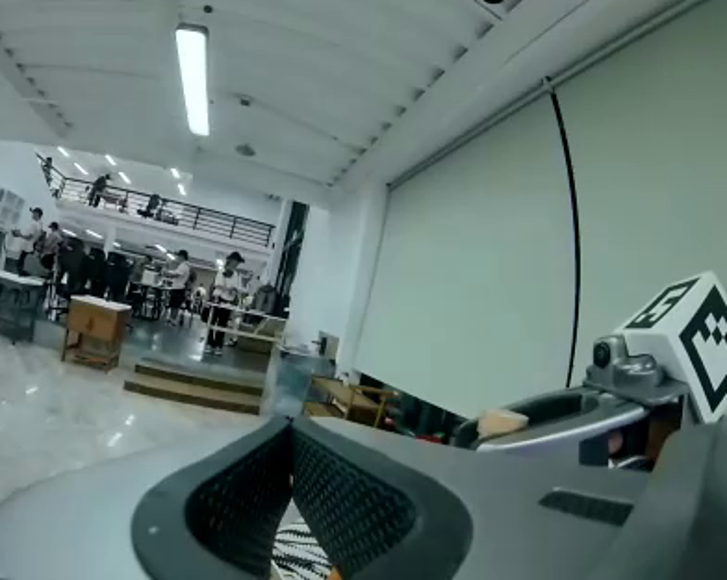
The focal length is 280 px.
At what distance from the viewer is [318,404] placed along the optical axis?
85.08 inches

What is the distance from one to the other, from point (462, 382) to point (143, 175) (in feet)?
18.184

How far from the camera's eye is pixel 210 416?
2.219m

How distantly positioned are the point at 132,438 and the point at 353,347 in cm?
194.4

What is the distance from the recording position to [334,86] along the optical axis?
187.9cm

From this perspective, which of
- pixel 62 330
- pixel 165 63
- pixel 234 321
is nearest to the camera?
pixel 165 63

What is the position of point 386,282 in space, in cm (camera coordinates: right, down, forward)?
(20.3, -6.4, 249.3)

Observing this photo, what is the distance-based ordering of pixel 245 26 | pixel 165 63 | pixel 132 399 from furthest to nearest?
pixel 132 399, pixel 165 63, pixel 245 26

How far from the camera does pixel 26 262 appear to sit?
207.4 centimetres

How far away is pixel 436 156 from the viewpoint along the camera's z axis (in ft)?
7.087

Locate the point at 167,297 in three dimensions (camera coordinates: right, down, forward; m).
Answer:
(-3.475, 0.163, 4.221)

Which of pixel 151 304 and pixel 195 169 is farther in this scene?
pixel 151 304

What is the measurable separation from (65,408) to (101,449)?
62.0cm

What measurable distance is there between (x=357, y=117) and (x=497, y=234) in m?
1.566

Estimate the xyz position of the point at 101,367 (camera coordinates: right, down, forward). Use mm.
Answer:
(-2822, 932, 2171)

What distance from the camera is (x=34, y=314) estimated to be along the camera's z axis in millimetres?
1875

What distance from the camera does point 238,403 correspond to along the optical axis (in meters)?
2.558

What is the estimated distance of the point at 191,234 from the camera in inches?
162.80

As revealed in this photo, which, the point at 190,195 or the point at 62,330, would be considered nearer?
the point at 62,330

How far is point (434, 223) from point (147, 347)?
11.485 feet

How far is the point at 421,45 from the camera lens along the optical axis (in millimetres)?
1482

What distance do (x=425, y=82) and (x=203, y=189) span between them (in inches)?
163.34

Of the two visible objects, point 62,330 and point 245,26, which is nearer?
point 245,26
